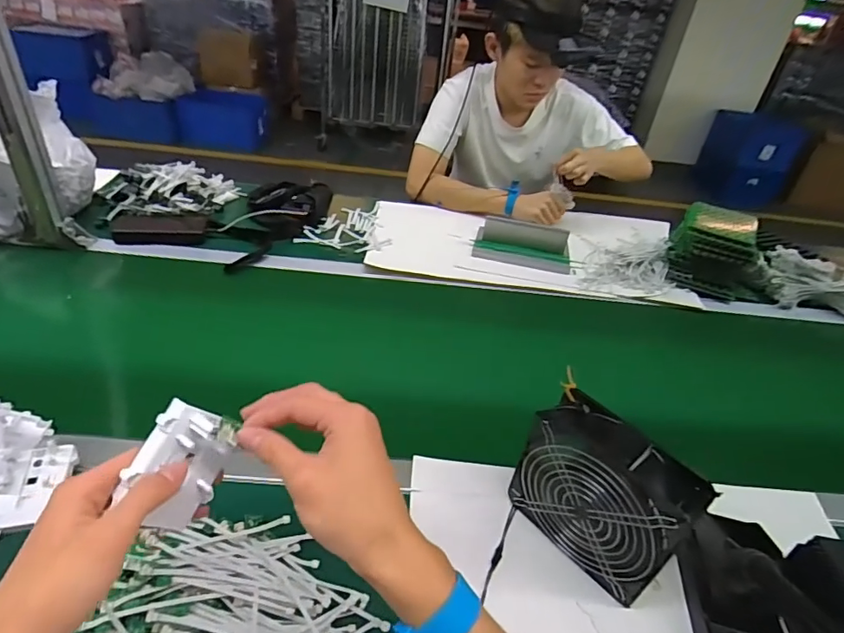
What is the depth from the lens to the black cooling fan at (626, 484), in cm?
47.6
